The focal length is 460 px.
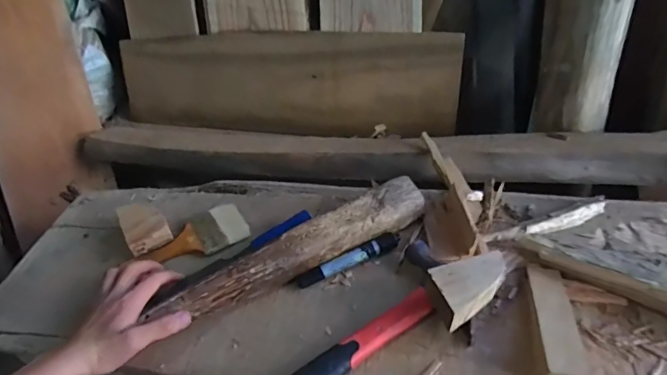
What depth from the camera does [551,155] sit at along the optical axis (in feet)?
2.240

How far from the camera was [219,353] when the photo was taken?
1.620 feet

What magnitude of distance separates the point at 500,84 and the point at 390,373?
27.75 inches

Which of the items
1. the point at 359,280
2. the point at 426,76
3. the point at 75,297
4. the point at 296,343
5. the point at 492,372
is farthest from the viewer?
the point at 426,76

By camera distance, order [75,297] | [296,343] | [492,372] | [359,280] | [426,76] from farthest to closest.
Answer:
[426,76], [75,297], [359,280], [296,343], [492,372]

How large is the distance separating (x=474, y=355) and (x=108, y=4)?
1.076m

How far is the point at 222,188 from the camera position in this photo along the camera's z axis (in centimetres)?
70.2

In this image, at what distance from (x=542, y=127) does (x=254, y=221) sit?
523mm

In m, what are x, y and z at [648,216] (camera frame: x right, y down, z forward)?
(0.403, 0.037, 0.585)

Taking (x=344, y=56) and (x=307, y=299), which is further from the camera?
(x=344, y=56)

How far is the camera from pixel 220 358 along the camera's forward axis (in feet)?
1.605

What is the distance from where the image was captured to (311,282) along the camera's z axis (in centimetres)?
54.9

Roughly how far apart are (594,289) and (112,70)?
3.502ft

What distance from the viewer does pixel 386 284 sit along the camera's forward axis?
1.805ft

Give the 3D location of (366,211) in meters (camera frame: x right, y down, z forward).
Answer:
(0.042, 0.030, 0.569)

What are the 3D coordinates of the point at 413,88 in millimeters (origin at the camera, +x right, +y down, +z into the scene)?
(148, -184, 847)

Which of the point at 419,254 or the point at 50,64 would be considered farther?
the point at 50,64

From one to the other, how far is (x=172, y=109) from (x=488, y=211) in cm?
71.5

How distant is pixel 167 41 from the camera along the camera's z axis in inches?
38.26

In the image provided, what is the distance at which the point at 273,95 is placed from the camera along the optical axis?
0.944 meters

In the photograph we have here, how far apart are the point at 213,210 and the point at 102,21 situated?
0.689 meters

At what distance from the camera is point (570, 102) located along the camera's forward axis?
75.1 cm

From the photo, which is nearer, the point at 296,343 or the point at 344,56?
the point at 296,343
